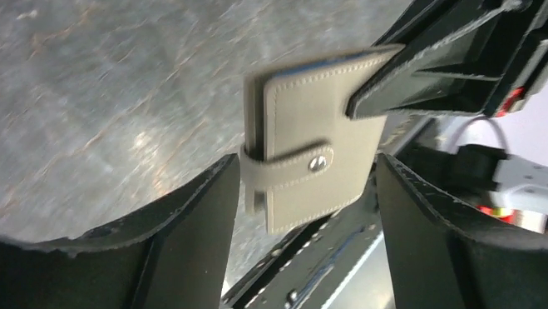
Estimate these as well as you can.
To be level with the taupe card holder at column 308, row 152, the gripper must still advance 0.7in.
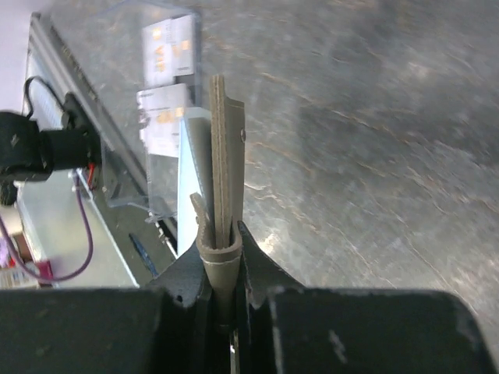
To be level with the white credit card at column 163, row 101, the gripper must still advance 8.3in.
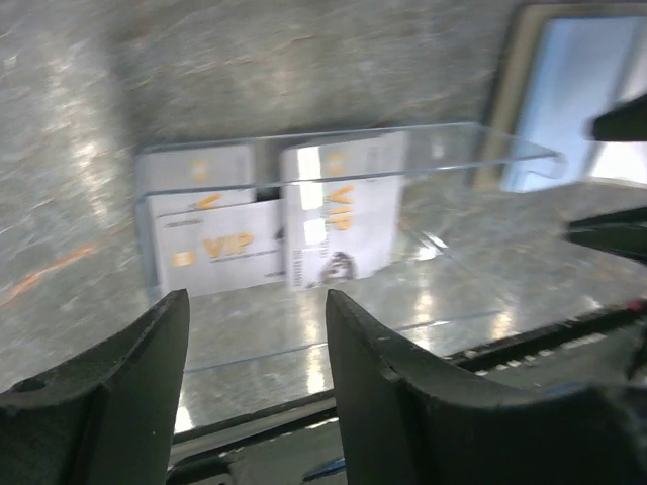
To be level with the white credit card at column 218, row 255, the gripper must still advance 2.9in.
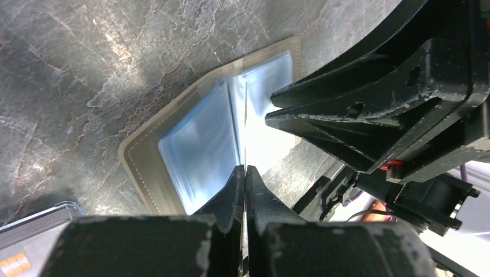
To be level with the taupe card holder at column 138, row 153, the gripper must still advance 0.2in.
